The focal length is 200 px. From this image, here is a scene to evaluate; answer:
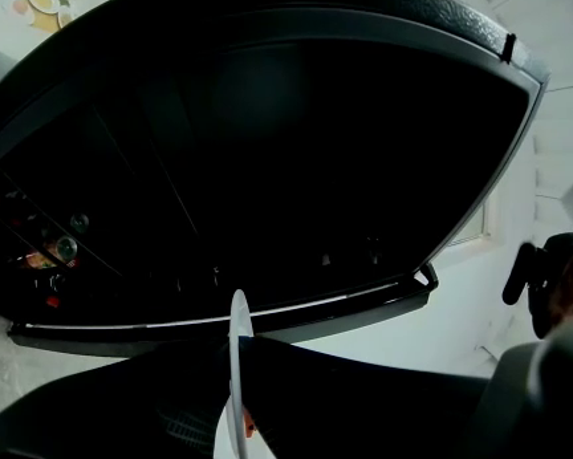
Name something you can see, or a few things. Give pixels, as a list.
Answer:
- fridge [234, 133]

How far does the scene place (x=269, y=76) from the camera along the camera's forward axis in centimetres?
30.8

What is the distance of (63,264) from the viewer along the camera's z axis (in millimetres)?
208

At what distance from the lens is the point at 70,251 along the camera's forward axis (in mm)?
242

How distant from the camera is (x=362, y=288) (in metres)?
0.323

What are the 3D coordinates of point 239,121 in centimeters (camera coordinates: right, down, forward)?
(-8.1, -20.8, 35.1)

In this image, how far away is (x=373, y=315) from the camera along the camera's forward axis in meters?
0.316

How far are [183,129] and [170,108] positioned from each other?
1.85 inches

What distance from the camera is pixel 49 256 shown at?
7.19 inches

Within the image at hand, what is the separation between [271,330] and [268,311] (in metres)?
0.031

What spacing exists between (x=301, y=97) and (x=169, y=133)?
0.259 meters

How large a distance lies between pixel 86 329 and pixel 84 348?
4.2 centimetres

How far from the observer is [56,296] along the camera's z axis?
0.749 feet

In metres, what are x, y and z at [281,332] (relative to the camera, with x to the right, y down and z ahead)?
(-0.002, 0.156, 0.285)

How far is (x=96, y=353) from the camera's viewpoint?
0.752ft
